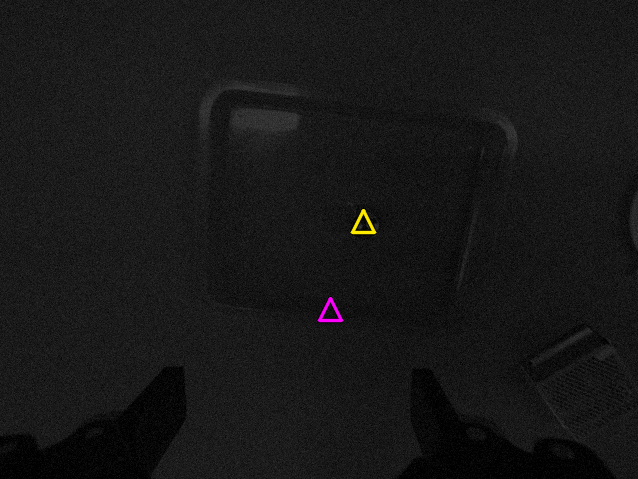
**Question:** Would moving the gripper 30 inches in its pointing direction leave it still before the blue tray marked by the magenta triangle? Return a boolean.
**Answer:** false

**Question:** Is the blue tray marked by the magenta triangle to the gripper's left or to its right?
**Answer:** right

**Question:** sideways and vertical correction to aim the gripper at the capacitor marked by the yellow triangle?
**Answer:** 2.1 inches right, then 2.5 inches up

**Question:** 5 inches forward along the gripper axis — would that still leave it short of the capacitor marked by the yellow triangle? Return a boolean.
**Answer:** true

